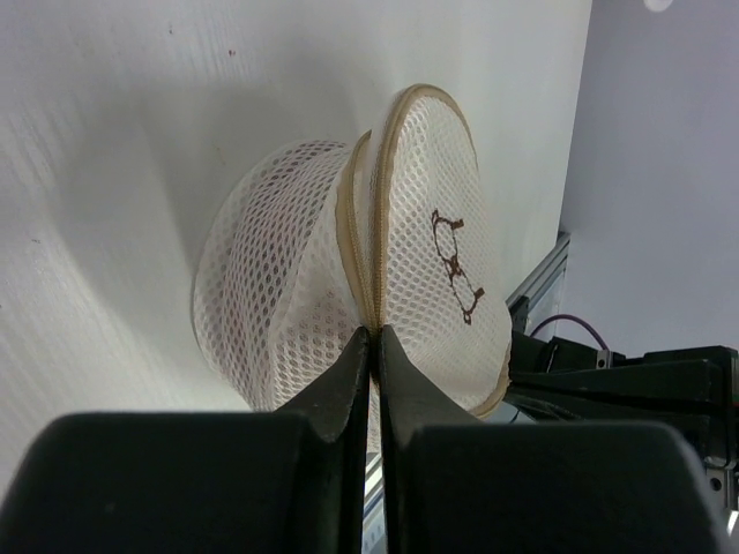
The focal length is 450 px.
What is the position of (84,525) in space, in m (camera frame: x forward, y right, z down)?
(0.030, -0.020, 0.017)

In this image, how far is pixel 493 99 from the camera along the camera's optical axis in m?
0.427

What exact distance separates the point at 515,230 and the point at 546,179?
104mm

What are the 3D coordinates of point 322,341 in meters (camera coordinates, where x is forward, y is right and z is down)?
(0.164, -0.019, 0.022)

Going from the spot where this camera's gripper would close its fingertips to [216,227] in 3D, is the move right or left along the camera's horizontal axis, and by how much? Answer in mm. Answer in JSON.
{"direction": "left", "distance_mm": 75}

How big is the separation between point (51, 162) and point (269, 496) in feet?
0.591

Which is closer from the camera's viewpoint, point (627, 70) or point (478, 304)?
point (478, 304)

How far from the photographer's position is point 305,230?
0.568 feet

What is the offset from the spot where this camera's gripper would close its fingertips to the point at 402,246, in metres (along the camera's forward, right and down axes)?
(0.019, 0.011, -0.031)

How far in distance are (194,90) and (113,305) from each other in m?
0.100

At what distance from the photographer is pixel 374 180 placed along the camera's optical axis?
15.4 cm

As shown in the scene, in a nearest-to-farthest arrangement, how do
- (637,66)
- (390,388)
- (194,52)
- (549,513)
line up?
(549,513)
(390,388)
(194,52)
(637,66)

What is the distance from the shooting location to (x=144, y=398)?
0.219 metres

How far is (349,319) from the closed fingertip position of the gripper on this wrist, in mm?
12

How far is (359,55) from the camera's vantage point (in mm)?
270

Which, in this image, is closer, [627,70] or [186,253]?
[186,253]

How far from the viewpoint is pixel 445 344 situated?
195 millimetres

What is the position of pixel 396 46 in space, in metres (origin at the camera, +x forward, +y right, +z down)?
(0.295, 0.014, -0.153)

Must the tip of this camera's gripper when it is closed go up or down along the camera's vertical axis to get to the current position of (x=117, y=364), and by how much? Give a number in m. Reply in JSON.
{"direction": "down", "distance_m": 0.020}

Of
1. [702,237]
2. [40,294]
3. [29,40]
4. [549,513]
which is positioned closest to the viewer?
[549,513]

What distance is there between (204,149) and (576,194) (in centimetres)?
70.3

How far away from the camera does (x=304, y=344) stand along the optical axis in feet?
0.547

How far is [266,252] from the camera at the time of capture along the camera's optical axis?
0.606 feet

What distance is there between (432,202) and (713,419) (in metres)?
0.179

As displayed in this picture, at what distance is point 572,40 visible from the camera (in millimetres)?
554

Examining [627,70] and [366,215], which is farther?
[627,70]

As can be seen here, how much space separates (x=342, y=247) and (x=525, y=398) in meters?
0.183
